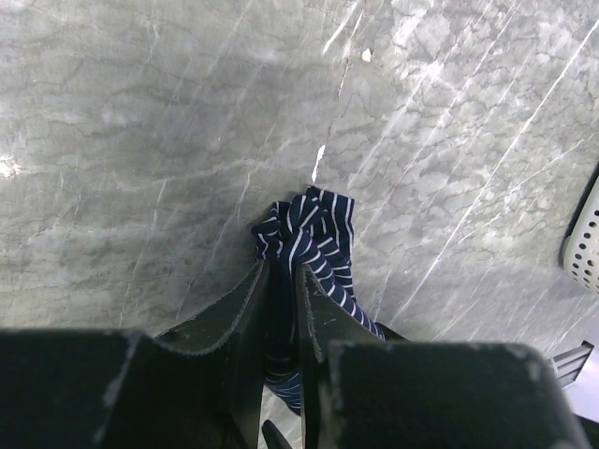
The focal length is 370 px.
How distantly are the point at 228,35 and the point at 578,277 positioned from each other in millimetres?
393

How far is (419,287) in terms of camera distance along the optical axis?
0.254 m

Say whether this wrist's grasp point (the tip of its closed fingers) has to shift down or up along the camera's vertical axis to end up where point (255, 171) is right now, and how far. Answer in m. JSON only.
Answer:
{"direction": "up", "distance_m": 0.041}

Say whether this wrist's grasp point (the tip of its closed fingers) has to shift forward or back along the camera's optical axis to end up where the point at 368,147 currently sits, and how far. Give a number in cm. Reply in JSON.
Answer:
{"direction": "forward", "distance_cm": 3.0}

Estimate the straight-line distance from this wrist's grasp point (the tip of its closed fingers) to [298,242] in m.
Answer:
0.013

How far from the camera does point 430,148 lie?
7.99 inches

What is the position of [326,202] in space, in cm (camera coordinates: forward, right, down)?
(16.3, 1.2, -1.1)

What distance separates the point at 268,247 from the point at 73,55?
9.3cm

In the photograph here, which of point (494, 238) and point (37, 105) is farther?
point (494, 238)

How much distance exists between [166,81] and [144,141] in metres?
0.021

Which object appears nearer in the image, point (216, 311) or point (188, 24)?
point (216, 311)

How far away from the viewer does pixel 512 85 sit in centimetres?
22.0

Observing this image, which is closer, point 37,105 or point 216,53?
point 37,105

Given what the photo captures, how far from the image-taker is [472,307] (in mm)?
309

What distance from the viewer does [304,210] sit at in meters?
0.160

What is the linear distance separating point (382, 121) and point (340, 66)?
0.121ft

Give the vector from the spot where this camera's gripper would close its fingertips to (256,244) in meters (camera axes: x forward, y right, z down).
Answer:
(0.012, -0.012, -0.010)

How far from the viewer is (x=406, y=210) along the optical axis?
21.4 centimetres

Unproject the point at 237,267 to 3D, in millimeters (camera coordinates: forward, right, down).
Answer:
(167, -28, 19)

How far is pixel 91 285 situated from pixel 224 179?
0.064 meters

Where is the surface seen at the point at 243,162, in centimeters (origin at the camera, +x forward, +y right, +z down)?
(14.8, -2.2, -2.6)

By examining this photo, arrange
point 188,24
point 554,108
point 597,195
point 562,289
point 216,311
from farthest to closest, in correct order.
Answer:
1. point 562,289
2. point 597,195
3. point 554,108
4. point 188,24
5. point 216,311

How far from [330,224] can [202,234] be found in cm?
5.6

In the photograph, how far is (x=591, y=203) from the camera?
0.330 meters

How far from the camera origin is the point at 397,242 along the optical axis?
0.221 metres

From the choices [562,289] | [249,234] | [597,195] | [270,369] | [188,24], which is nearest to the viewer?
[188,24]

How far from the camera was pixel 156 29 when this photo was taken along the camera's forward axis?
115 millimetres
